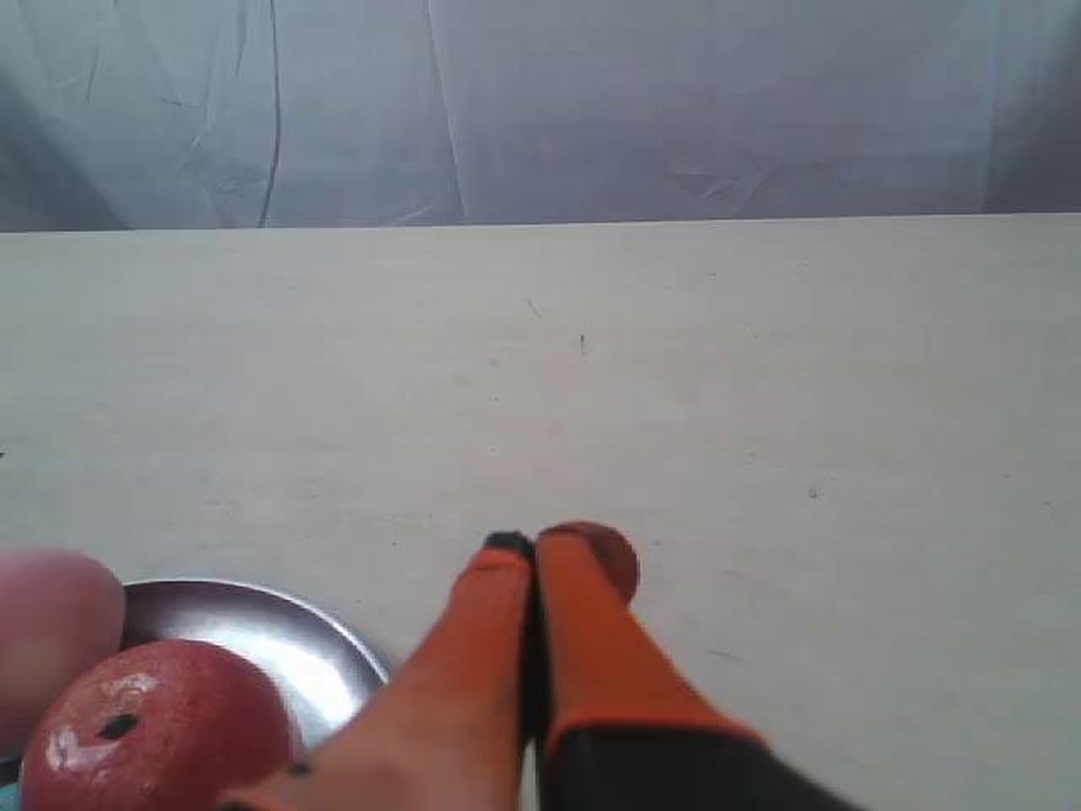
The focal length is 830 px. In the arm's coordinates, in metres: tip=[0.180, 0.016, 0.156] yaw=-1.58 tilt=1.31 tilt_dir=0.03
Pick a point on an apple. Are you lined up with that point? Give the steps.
Apple: at (154, 735)
Where the gripper would land, going straight down: below the image
Offset right in the image ≈ -0.122 m
Offset up in the image ≈ 0.057 m
Image right, in the arm's axes = (cos(yaw), sin(yaw)) = (cos(-1.58), sin(-1.58)) = (-0.009, -1.000)
Image up, in the arm's axes = (-sin(yaw), cos(yaw)) = (1.000, -0.009)
Move = offset right * image right + offset up * image up = -0.122 * (-0.009, -1.000) + 0.057 * (1.000, -0.009) = (0.058, 0.121) m
Target = tip + move = (0.180, 0.016) + (0.058, 0.121) = (0.238, 0.137) m
Length of the move = sqrt(0.058^2 + 0.121^2) = 0.134 m
Lined up (within 0.02 m)? 0.134 >= 0.02, so no
